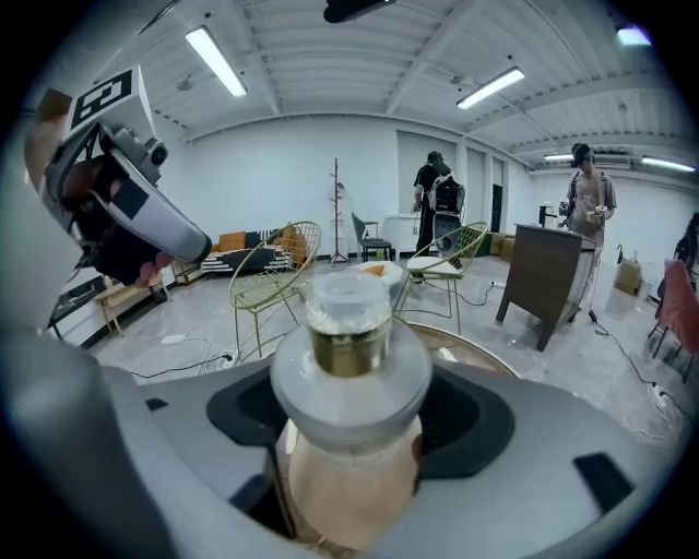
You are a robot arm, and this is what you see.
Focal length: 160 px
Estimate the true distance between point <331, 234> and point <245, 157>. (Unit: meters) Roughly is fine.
2.2
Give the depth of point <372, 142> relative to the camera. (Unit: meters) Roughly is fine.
2.5
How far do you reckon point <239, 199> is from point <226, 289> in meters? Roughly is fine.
1.8
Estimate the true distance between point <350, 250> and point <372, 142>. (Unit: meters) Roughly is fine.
2.1
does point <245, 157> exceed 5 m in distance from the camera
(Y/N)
N
